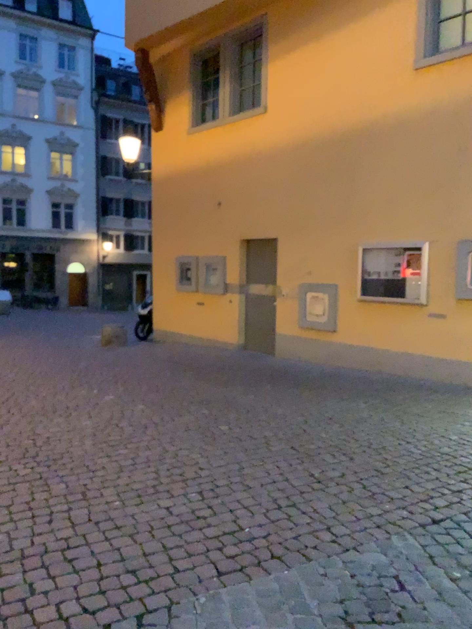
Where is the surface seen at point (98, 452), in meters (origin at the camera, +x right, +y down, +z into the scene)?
(-1.03, 1.09, 3.95)

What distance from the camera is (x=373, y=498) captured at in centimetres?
324

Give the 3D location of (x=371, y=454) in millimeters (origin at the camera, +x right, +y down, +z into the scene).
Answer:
(1046, 1129, 4035)

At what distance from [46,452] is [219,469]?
132cm

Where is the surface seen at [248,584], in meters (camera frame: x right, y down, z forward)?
(0.06, 1.23, 2.33)

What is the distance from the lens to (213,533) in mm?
2783

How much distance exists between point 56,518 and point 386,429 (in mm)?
2903

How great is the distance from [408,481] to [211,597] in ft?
5.90

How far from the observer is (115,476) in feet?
11.5

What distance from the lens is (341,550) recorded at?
2.63 m

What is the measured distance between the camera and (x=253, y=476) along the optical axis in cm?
358

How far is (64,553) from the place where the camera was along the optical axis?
2557 millimetres

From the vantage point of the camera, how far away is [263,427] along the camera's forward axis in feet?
15.5

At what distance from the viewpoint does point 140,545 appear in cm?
264

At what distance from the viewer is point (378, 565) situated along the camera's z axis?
250cm
